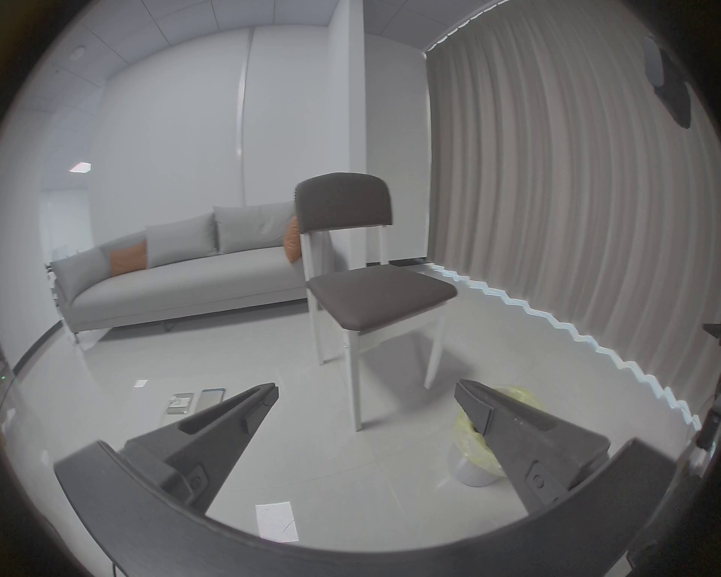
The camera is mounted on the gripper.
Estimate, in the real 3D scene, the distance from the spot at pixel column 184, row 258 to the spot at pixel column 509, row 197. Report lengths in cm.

Just about 271 centimetres.

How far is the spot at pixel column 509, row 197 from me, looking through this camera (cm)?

It's roughly 127 centimetres from the lens.

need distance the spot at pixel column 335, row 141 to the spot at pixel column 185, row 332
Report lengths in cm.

Approximately 174 centimetres.

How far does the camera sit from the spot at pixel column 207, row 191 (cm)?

Around 136 centimetres.

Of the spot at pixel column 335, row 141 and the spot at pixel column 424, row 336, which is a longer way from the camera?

The spot at pixel column 335, row 141 is farther.

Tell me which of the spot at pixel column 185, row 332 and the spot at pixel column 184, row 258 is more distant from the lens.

Probably the spot at pixel column 184, row 258.

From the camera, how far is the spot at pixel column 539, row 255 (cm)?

Depth: 115 centimetres.

